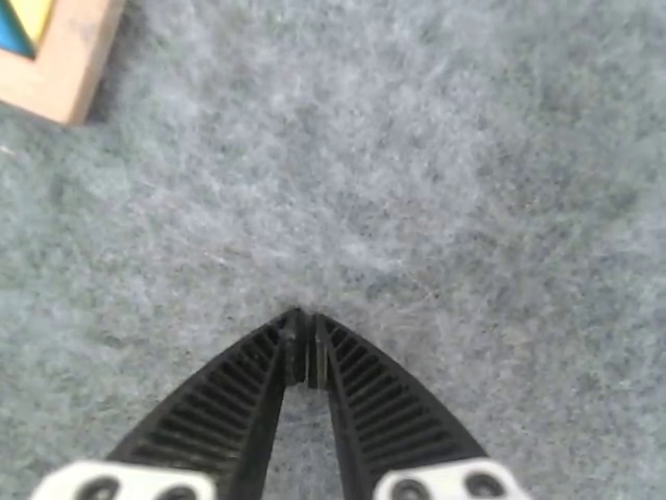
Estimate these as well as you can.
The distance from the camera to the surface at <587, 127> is twelve centimetres.
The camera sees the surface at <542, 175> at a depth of twelve centimetres.
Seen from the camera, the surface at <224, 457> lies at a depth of eight centimetres.
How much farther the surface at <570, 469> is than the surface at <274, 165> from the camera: three centimetres.
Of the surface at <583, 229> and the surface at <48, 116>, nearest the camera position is the surface at <48, 116>.
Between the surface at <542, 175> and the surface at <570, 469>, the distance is nine centimetres.
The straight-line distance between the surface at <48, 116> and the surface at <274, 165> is five centimetres.
